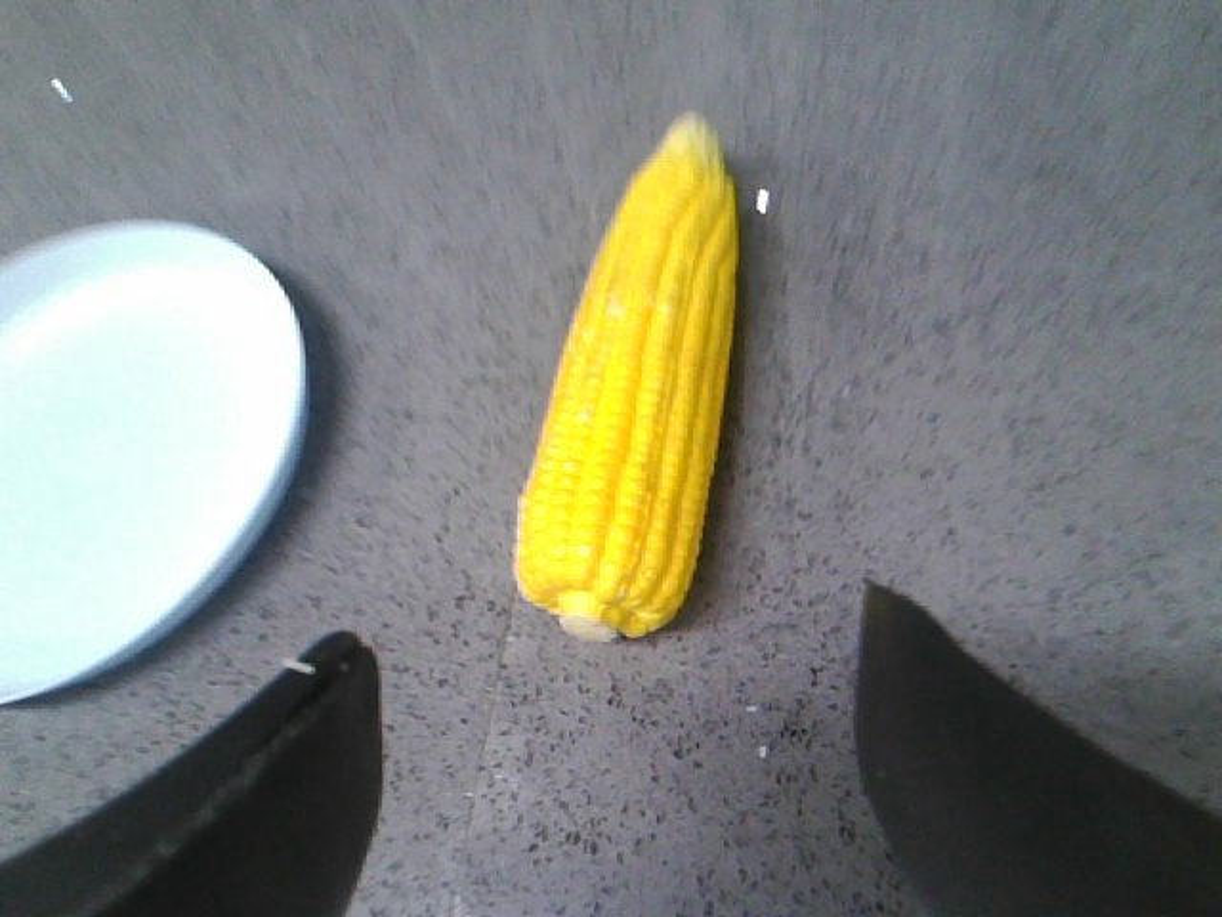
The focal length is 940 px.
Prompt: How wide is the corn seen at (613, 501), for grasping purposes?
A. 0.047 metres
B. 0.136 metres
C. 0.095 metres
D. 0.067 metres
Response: A.

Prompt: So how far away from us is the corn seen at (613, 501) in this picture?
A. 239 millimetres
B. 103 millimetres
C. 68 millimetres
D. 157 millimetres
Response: A.

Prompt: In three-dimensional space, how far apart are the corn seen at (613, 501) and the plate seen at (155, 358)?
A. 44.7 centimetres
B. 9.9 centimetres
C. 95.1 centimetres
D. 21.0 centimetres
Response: D.

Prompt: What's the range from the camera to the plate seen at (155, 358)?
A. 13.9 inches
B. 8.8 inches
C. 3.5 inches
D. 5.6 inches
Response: A.

